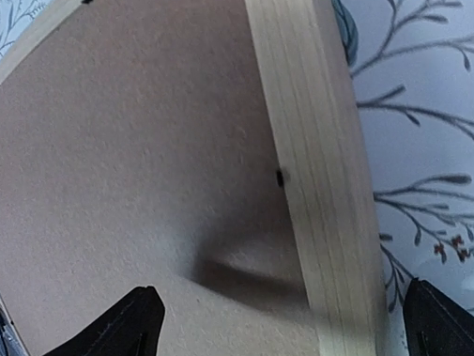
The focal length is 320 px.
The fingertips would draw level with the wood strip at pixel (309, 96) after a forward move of 1.8 cm.
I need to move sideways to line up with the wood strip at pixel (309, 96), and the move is 0.7 cm to the right.
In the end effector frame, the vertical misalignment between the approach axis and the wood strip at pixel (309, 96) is 6.3 cm up.
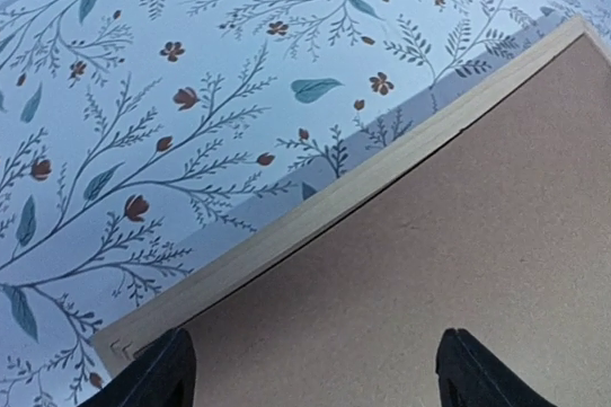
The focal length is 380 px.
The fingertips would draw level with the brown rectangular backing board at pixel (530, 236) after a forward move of 9.5 cm.
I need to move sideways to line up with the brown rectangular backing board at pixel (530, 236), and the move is 12.3 cm to the right.
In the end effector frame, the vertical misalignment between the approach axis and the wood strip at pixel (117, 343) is 5.7 cm down.
